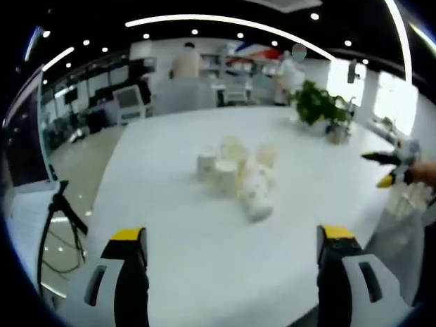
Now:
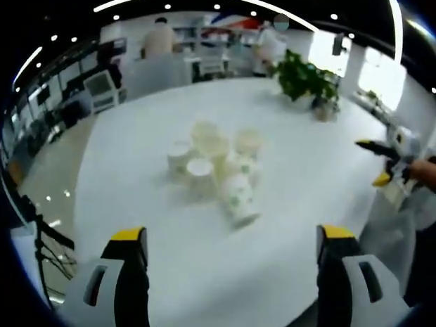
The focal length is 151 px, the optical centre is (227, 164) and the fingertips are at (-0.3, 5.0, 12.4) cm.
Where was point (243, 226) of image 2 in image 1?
[259, 220]
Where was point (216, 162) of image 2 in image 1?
[239, 166]
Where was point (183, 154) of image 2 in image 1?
[212, 156]
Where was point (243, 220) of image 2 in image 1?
[259, 213]
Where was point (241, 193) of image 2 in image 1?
[258, 188]
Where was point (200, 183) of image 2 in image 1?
[225, 179]
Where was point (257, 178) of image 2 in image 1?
[272, 182]
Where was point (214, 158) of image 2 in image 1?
[238, 162]
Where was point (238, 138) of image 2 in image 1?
[257, 150]
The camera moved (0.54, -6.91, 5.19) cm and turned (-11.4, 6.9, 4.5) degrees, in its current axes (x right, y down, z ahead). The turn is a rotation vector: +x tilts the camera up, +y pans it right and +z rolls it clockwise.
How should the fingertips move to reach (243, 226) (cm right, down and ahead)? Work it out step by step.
Same point in image 1: (259, 220)
Lens distortion: small
With the camera's turn undone = (259, 220) rotated by (11.4, -6.9, -4.5) degrees = (242, 185)
Shift in y = 185 - 226 = -41 px
Pixels from centre = 185 - 164 = 21 px
Depth = (focal length * move down - pixels from centre * move ahead) / shift = (151 * (-6.91) - 21 * 5.19) / (-41) = (-1043.41 - 108.99) / (-41) = -1152.4 / (-41) = 28.1 cm
Right of the camera ~ 3.2 cm
Down from the camera ~ 12.3 cm
Offset = (right, down, depth) - fingertips = (3.2, 12.3, 28.1) - (-0.3, 5.0, 12.4) = (3.5, 7.3, 15.7) cm
Is that point where the fingertips would close? no
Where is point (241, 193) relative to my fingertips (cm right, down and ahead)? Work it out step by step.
Same point in image 1: (258, 188)
Lens distortion: small
With the camera's turn undone = (258, 188) rotated by (11.4, -6.9, -4.5) degrees = (240, 156)
Shift in y = 156 - 193 = -37 px
Pixels from centre = 156 - 164 = -8 px
Depth = (focal length * move down - pixels from centre * move ahead) / shift = (151 * (-6.91) - (-8) * 5.19) / (-37) = (-1043.41 - (-41.52)) / (-37) = -1001.89 / (-37) = 27.1 cm
Right of the camera ~ 2.5 cm
Down from the camera ~ 5.4 cm
Offset = (right, down, depth) - fingertips = (2.5, 5.4, 27.1) - (-0.3, 5.0, 12.4) = (2.8, 0.4, 14.7) cm
Is that point where the fingertips would close? no
